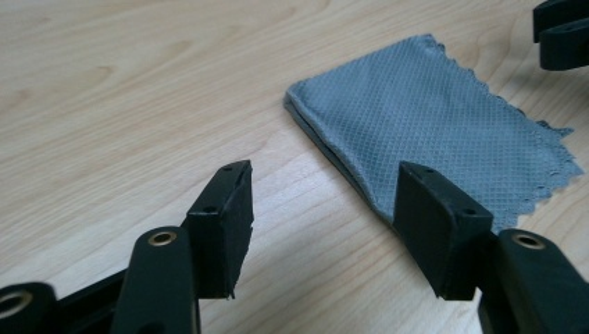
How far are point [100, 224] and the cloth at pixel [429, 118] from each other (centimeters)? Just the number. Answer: 17.9
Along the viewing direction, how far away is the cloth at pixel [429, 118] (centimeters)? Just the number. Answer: 17.8
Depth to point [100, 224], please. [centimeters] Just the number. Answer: 12.8
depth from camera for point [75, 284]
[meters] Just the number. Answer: 0.115
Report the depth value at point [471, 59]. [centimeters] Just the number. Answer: 21.5
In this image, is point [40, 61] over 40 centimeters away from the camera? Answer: Nope
